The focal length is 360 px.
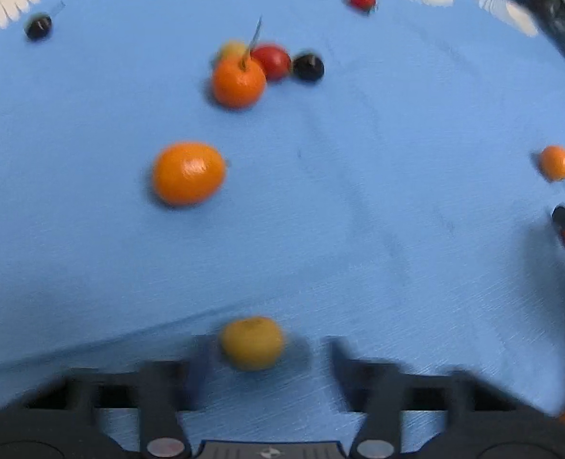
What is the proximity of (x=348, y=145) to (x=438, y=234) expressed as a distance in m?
0.085

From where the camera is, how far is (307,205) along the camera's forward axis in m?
0.209

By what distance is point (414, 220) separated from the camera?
0.221 metres

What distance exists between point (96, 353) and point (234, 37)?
259 mm

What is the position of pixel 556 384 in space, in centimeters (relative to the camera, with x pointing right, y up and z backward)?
(21.1, -11.2, -19.3)

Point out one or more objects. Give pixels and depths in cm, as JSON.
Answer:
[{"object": "stem", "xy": [244, 61], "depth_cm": 22.1}, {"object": "blue cloth", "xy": [379, 201], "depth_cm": 22.2}, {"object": "yellowish fruit", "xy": [253, 343], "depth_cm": 14.1}, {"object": "dark fruit", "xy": [308, 66], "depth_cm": 25.3}, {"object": "red fruit", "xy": [272, 60], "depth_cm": 24.3}]

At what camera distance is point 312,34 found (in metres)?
0.296

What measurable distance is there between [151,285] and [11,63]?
0.804ft

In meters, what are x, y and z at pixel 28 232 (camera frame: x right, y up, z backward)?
(-0.143, 0.001, -0.165)

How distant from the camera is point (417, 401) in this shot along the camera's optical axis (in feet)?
0.272

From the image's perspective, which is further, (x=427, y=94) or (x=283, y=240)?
(x=427, y=94)

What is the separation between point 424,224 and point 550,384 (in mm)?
161

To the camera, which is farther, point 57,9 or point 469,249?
point 57,9

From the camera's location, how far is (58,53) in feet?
0.750

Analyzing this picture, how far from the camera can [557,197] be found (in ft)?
0.925

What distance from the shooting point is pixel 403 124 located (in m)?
0.263

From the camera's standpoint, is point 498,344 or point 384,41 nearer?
point 498,344

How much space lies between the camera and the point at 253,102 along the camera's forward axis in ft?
0.759
